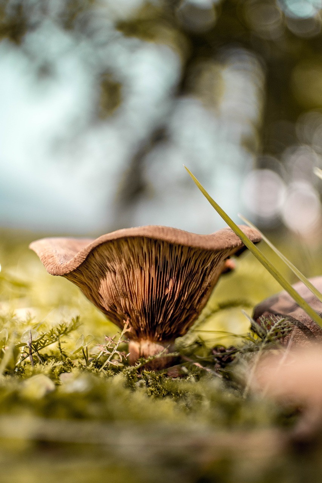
Camera-to-mushroom stem @ column 151, row 350 range? [centimetres]

15.0

What depth would a depth sensor at the camera report for the point at column 145, row 346? [centimetres]

15.1

distance from the point at column 191, row 300 to the mushroom stem @ column 151, row 350? [centimetres]

2.3

So how far is the point at column 145, row 346 from the point at column 199, row 291? [centimetres]

2.8

Estimate how far from the lens the point at column 199, row 291 is. [centimetres]

14.4

